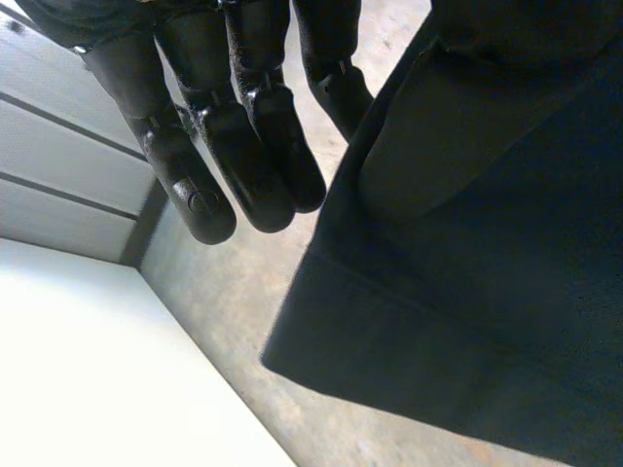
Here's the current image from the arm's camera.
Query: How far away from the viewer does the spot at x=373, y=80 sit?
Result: roughly 841 mm
